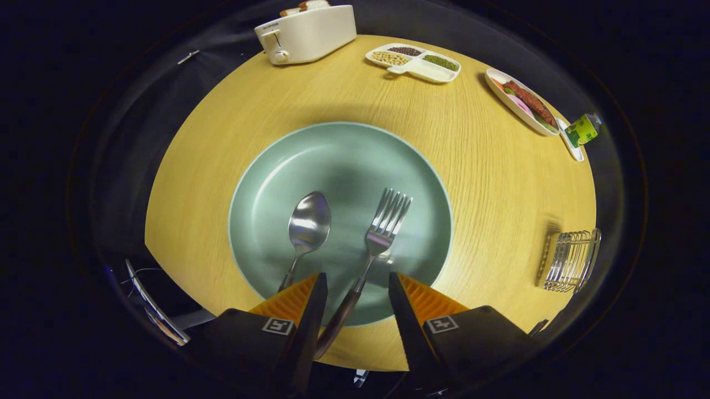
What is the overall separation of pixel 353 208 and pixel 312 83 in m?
0.251

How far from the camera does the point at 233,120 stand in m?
0.216

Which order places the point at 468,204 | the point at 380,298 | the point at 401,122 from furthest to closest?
1. the point at 401,122
2. the point at 468,204
3. the point at 380,298

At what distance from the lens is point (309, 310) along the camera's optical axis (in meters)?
0.085

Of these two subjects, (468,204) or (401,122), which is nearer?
(468,204)

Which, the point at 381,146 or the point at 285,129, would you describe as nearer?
the point at 381,146

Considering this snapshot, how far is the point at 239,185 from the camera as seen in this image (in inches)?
6.06

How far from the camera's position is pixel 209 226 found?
177 mm

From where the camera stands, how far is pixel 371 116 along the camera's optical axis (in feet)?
0.652

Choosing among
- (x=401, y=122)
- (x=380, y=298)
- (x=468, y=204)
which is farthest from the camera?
(x=401, y=122)

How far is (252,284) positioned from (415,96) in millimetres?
334

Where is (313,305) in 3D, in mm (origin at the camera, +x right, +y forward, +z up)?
(-28, 93, -69)

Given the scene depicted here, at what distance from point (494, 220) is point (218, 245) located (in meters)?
0.332

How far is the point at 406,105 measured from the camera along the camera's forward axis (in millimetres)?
202

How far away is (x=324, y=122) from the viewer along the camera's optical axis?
0.200 metres

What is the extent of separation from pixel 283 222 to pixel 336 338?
0.163 m

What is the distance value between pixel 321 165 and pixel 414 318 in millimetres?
169

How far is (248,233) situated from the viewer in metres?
0.163

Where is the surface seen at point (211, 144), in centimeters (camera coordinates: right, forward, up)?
(-24.4, 20.7, 11.8)

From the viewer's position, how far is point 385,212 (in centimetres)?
16.7

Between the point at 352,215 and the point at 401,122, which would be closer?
the point at 352,215

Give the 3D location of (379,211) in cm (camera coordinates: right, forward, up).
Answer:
(1.8, 16.7, -0.5)

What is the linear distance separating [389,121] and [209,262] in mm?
313
